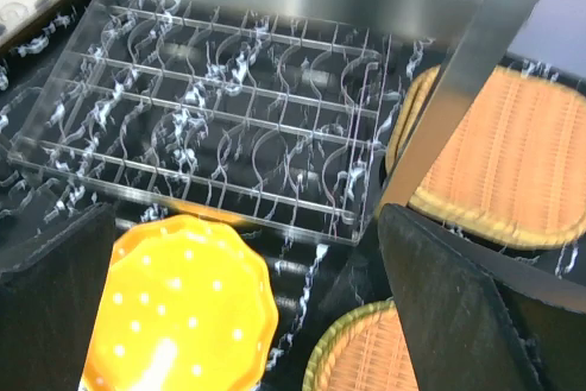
Sweeping sideways from the photo's centre, which direction gets you to the tan woven-textured plate seen at (x=516, y=175) before you hit the edge, left or right?
Answer:
Right
If one sentence says the tan woven-textured plate seen at (x=516, y=175) is not left of centre and another says the tan woven-textured plate seen at (x=516, y=175) is not right of centre, which sentence is correct, the first or the second?
Answer:
The first
